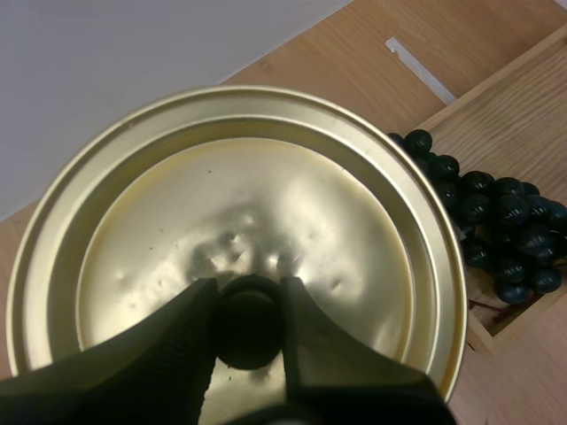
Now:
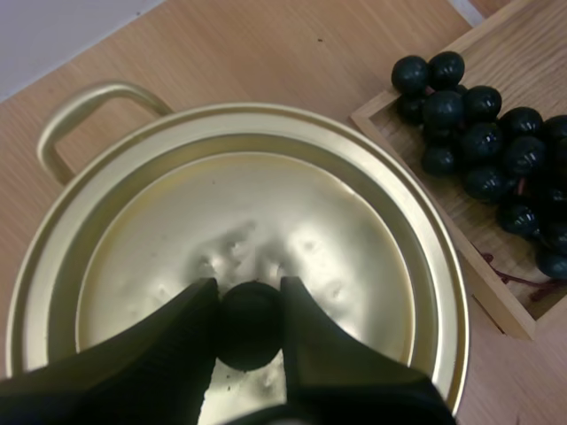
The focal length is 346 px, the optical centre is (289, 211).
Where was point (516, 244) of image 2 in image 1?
[481, 276]
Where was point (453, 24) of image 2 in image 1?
[431, 103]
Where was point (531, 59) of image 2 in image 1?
[491, 131]
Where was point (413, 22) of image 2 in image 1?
[399, 102]
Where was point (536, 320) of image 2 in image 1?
[493, 337]
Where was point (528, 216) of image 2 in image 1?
[482, 253]
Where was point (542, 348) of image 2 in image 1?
[506, 363]
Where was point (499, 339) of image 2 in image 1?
[469, 354]
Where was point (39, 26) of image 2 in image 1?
[121, 109]
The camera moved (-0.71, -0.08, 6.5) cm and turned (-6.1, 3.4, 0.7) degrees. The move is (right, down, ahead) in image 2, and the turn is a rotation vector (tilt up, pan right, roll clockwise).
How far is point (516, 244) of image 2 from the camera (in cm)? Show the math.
Match in image 1: (481, 276)
Lens distortion: small
With the camera's turn undone = (481, 276) rotated by (6.1, -3.4, -0.7) degrees = (453, 235)
Shift in x = 453 − 516 = -63 px
Pixels from centre = 453 − 289 = 164 px
Depth = (focal length × move right − pixels from centre × move ahead) ÷ shift = (346 × (-0.71) − 164 × 6.5) ÷ (-63) = (-245.66 − 1066) ÷ (-63) = -1311.66 ÷ (-63) = 20.8 cm
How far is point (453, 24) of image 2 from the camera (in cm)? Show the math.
Match in image 1: (431, 103)
Lens distortion: small
With the camera's turn undone = (431, 103) rotated by (6.1, -3.4, -0.7) degrees = (411, 62)
Shift in x = 411 − 453 = -42 px
Pixels from centre = 411 − 289 = 122 px
Depth = (focal length × move right − pixels from centre × move ahead) ÷ shift = (346 × (-0.71) − 122 × 6.5) ÷ (-42) = (-245.66 − 793) ÷ (-42) = -1038.66 ÷ (-42) = 24.7 cm
